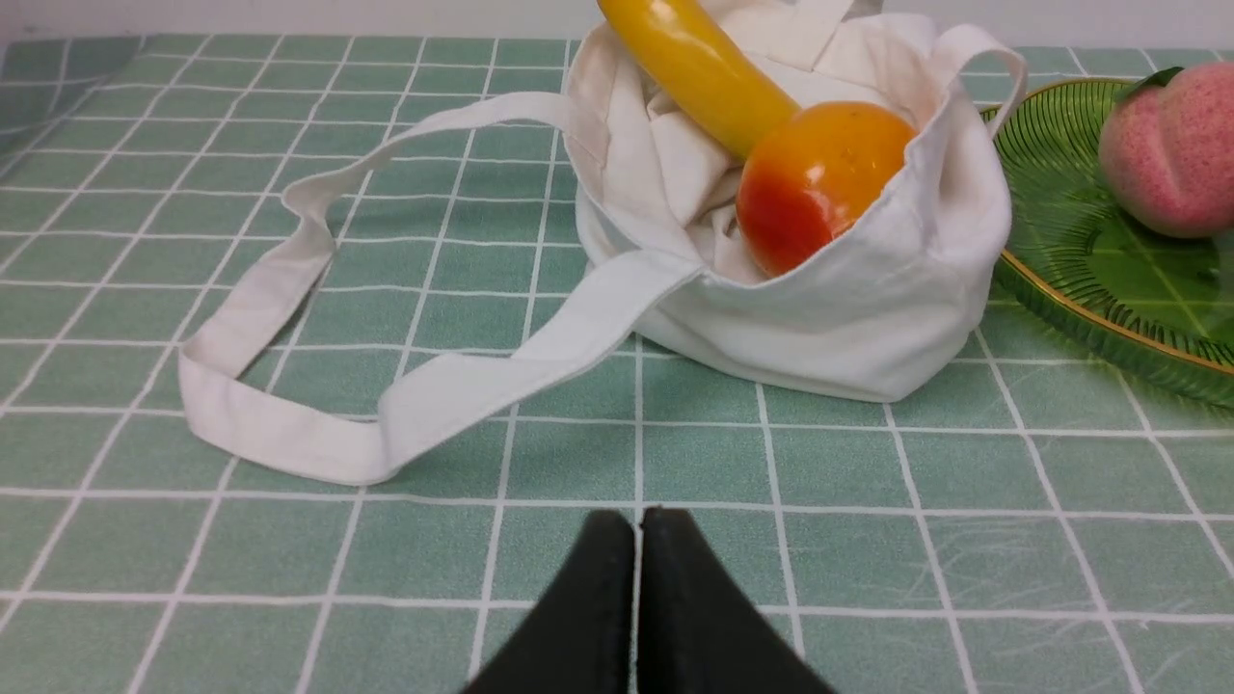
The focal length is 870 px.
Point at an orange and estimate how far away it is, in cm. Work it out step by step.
Location: (824, 162)
Opposite edges: (741, 229), (898, 117)
Apparent size = sqrt((898 - 741)**2 + (229 - 117)**2) = 193 px
Real size ~ 7.2 cm
Depth = focal length * real size / apparent size = 870 * 7.2 / 193 = 32.5 cm
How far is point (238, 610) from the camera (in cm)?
26.6
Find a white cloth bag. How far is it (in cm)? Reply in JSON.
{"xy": [850, 329], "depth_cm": 29.8}
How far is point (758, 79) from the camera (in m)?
0.379
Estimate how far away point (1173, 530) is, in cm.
29.0
